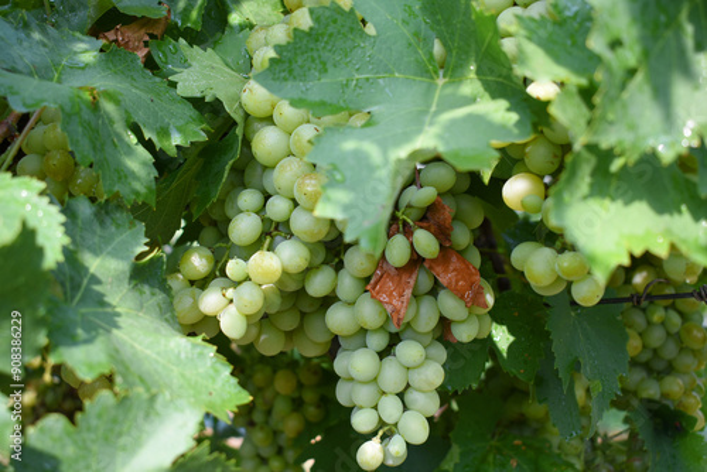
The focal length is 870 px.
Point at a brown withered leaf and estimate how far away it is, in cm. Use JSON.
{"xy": [395, 287], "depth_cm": 51.4}
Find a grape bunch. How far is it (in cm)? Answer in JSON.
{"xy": [55, 161], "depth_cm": 55.3}
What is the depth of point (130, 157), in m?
0.528
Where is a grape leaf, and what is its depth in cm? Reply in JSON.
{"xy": [129, 317], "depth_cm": 48.2}
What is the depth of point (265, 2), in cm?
61.8
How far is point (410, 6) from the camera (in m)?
0.507
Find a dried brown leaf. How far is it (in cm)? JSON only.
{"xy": [458, 276], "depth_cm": 51.3}
